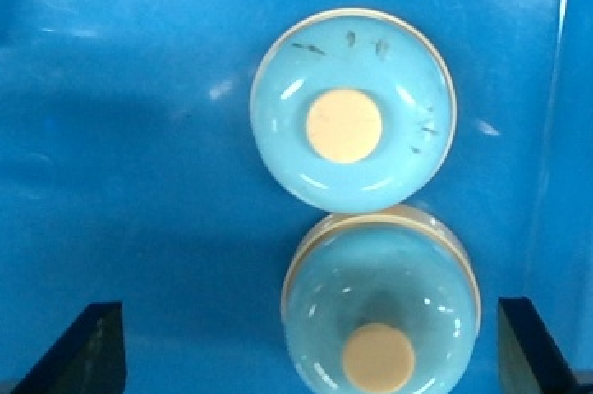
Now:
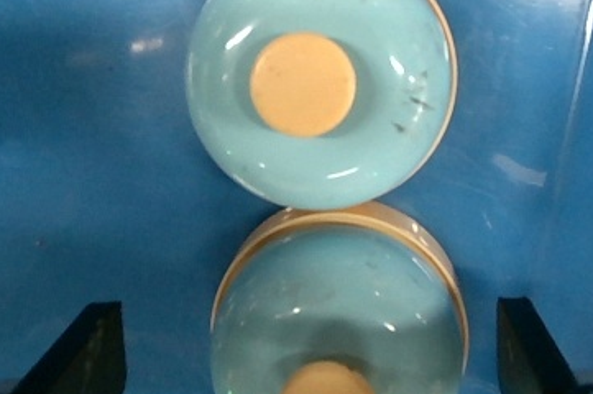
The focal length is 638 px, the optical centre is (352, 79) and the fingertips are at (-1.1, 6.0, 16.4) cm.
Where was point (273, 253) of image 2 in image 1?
[327, 248]
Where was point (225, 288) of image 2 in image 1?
[291, 278]
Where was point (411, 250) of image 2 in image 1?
[431, 239]
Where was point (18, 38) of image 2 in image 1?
[115, 97]
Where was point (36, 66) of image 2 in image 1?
[130, 117]
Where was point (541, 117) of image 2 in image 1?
[524, 128]
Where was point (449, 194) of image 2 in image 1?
[456, 192]
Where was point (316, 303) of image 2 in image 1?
[362, 283]
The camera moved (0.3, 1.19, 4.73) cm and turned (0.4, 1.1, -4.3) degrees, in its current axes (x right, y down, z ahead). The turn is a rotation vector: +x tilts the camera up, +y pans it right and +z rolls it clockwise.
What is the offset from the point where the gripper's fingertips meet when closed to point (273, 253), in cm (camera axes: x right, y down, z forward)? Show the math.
Match in image 1: (327, 248)
Lens distortion: small
With the camera's turn undone = (327, 248) rotated by (-0.4, -1.1, 4.3) degrees = (302, 250)
Shift in x = 302 - 273 = 29 px
Pixels from centre = 302 - 352 = -50 px
Depth = (focal length × move right - pixels from centre × move ahead) / shift = (638 × 0.3 - (-50) × 4.73) / 29 = (191.4 - (-236.5)) / 29 = 427.9 / 29 = 14.8 cm
Right of the camera = (x - centre x) × depth / focal length = (273 - 352) × 14.8 / 638 = -1.8 cm
Down from the camera = (y - centre y) × depth / focal length = (253 - 79) × 14.8 / 638 = 4.0 cm
Offset = (right, down, depth) - fingertips = (-1.8, 4.0, 14.8) - (-1.1, 6.0, 16.4) = (-0.7, -2.0, -1.6) cm
Is that point where the fingertips would close? no
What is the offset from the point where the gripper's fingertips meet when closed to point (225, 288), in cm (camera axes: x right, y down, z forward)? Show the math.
Match in image 1: (291, 278)
Lens distortion: small
With the camera's turn undone = (291, 278) rotated by (-0.4, -1.1, 4.3) degrees = (263, 278)
Shift in x = 263 - 225 = 38 px
Pixels from centre = 263 - 352 = -89 px
Depth = (focal length × move right - pixels from centre × move ahead) / shift = (638 × 0.3 - (-89) × 4.73) / 38 = (191.4 - (-420.97)) / 38 = 612.37 / 38 = 16.1 cm
Right of the camera = (x - centre x) × depth / focal length = (225 - 352) × 16.1 / 638 = -3.2 cm
Down from the camera = (y - centre y) × depth / focal length = (288 - 79) × 16.1 / 638 = 5.3 cm
Offset = (right, down, depth) - fingertips = (-3.2, 5.3, 16.1) - (-1.1, 6.0, 16.4) = (-2.1, -0.7, -0.3) cm
Is that point where the fingertips would close? maybe
